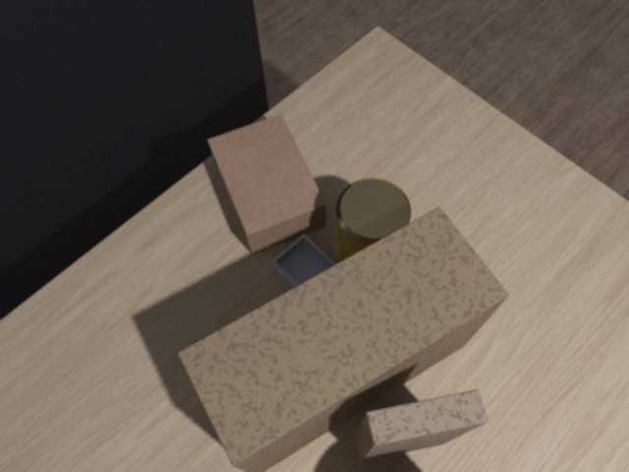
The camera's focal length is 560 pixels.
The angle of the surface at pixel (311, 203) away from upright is 89°.
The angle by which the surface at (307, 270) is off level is 0°.
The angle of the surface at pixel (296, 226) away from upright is 0°.
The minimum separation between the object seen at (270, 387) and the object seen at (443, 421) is 18 millimetres.
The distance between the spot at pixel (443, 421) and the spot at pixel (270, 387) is 128 millimetres.
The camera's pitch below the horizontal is 64°.
